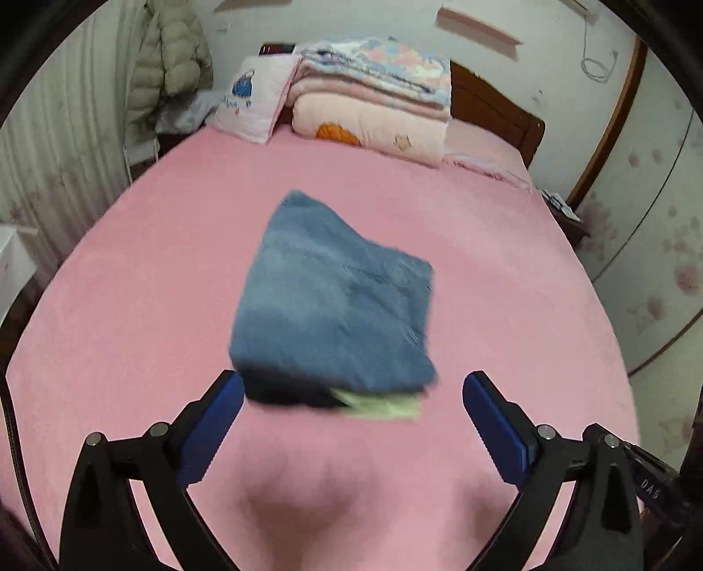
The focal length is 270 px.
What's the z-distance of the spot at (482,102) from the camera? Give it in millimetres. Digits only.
1123

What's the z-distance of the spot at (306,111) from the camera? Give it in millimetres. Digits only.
856

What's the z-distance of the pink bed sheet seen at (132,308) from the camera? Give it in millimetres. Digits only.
388

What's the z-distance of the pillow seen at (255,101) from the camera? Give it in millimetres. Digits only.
772

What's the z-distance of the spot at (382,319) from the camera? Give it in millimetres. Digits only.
402

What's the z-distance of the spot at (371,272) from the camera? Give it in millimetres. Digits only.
440

